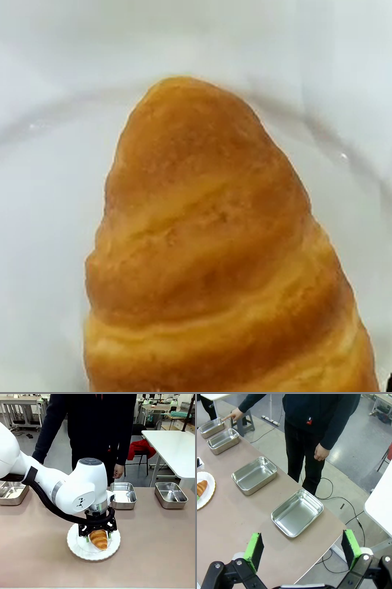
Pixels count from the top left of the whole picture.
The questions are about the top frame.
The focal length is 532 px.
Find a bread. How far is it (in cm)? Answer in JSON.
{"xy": [224, 322], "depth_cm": 9.9}
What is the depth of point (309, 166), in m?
0.12
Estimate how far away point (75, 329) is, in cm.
13.4
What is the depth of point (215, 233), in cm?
9.7
